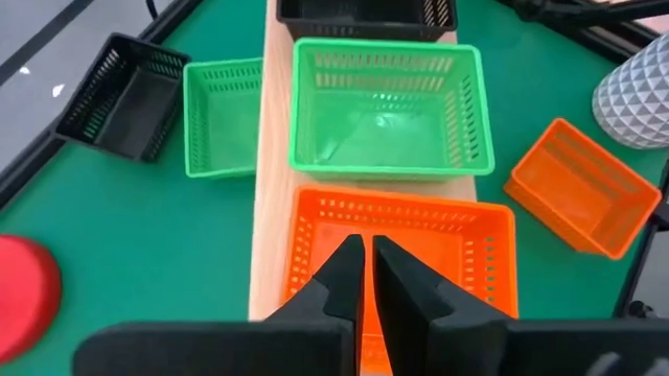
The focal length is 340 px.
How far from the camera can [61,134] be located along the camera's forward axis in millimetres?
398

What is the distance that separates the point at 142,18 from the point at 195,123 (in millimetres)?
1396

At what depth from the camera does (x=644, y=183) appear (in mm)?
408

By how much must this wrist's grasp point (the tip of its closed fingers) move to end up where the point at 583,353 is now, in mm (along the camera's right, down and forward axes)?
(16, -2, -74)

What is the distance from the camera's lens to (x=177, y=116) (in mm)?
459

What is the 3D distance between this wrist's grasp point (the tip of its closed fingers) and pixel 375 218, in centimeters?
15.8

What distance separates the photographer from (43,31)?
141.9cm

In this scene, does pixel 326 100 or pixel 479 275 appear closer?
pixel 479 275

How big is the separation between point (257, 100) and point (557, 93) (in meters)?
0.45

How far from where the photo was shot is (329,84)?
313mm

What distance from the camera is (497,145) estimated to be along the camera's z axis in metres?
0.48

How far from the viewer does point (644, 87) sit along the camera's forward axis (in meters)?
0.42

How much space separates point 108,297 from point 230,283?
0.473 ft

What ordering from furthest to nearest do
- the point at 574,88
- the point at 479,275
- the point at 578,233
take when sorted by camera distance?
1. the point at 574,88
2. the point at 578,233
3. the point at 479,275

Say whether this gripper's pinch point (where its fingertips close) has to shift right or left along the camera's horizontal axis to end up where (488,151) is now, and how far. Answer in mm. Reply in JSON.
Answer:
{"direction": "right", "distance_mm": 103}

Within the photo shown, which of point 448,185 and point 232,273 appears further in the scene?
point 232,273

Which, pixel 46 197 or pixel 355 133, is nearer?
pixel 355 133

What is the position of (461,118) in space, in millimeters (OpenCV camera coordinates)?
(107, -63, 291)

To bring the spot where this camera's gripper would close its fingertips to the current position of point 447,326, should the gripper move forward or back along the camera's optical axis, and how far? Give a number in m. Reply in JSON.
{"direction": "back", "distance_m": 0.057}

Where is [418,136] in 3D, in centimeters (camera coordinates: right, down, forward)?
(7.6, -5.1, 31.4)

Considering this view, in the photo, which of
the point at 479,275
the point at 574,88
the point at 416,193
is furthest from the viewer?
the point at 574,88

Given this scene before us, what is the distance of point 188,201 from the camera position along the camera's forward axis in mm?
435

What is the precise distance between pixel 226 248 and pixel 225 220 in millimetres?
35

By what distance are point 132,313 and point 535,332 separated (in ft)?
1.52

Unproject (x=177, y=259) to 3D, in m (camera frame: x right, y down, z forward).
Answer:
(-0.196, 0.084, 0.414)

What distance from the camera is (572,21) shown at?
519mm
